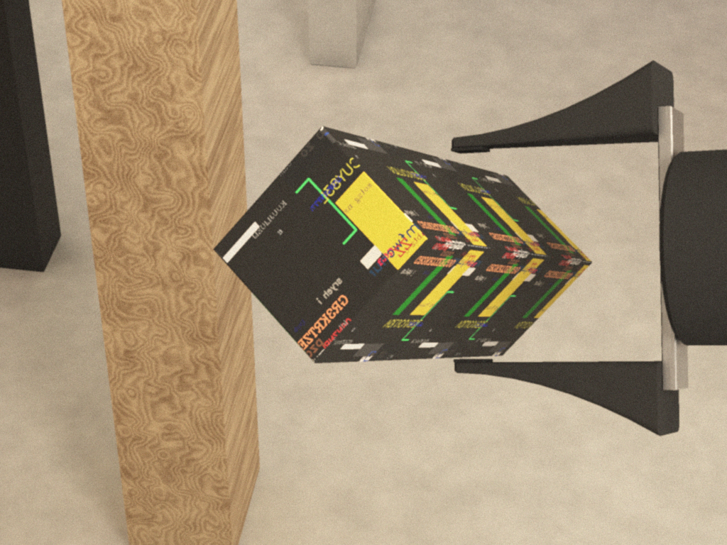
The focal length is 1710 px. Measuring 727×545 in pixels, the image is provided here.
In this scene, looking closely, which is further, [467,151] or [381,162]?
[467,151]

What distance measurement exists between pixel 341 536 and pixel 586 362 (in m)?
1.376

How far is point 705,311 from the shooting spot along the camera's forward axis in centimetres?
66.9

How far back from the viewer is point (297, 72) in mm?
2830

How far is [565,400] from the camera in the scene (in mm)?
2229

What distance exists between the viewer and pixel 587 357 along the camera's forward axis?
2294 mm

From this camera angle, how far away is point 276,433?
85.83 inches

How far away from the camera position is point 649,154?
265.5 cm

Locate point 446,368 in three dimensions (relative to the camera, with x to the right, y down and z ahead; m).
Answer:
(0.111, 0.128, 2.276)

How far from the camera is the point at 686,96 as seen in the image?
109.45 inches

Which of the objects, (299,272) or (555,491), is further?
(555,491)

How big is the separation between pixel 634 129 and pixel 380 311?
0.437 ft

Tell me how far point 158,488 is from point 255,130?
88.6 cm

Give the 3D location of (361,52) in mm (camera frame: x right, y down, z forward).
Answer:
(-4, -370, 2871)

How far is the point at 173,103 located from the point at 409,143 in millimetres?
1099

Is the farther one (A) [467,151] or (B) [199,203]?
(B) [199,203]

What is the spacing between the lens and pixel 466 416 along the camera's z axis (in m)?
2.205
